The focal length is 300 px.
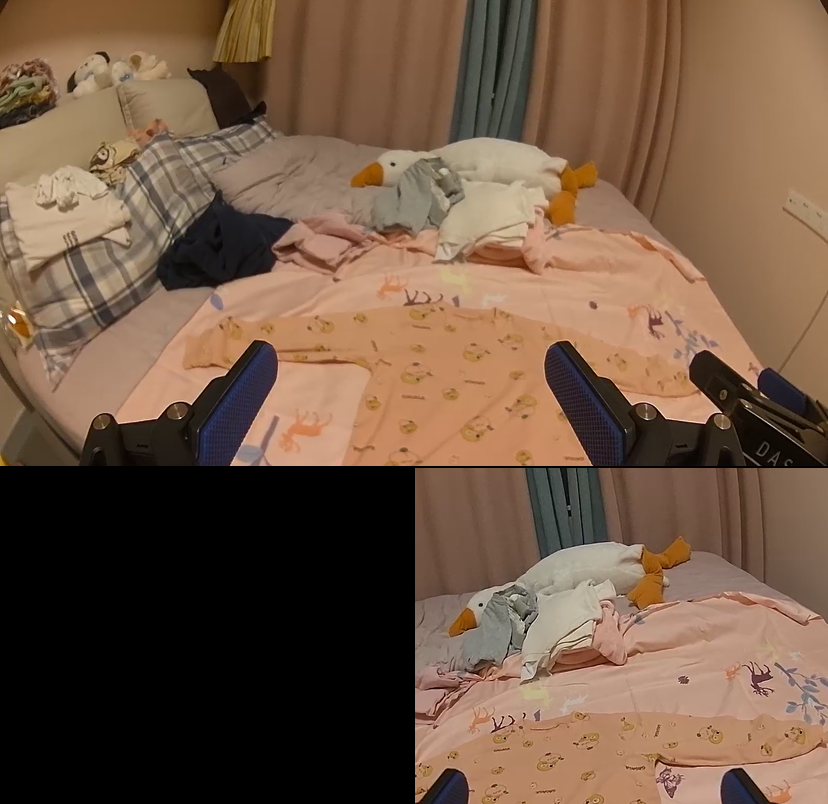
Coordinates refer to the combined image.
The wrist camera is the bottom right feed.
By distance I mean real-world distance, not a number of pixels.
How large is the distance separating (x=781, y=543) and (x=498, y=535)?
4.970 ft

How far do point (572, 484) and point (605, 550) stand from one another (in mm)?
522

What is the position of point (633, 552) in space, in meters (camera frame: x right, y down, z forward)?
(0.046, -0.304, 1.070)

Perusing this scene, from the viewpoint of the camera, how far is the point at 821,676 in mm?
613

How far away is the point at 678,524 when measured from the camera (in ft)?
4.97

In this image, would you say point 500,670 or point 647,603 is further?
point 647,603

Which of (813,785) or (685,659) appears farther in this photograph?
(685,659)

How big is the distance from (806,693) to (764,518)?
1378 millimetres

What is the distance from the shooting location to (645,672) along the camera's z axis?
71.6cm

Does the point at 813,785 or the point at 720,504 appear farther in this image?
the point at 720,504

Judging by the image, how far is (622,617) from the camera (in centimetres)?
86.0

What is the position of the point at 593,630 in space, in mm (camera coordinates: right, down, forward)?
(-66, -13, 715)

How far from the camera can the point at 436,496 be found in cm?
123.1

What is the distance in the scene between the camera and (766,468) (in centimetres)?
139.5

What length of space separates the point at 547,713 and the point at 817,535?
55.65 inches

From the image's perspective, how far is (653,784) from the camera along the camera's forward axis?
0.42m

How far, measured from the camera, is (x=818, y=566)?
1234 mm
